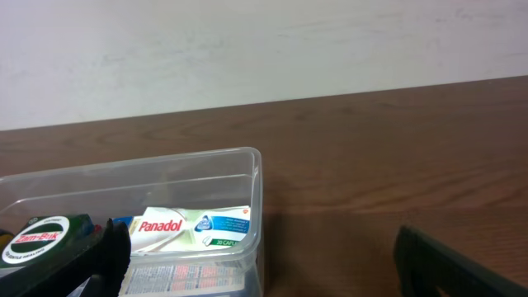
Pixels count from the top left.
How much lateral travel brings the tool tip in line with the dark green cardboard ointment box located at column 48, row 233? Spell it out. Answer: left twenty-one centimetres
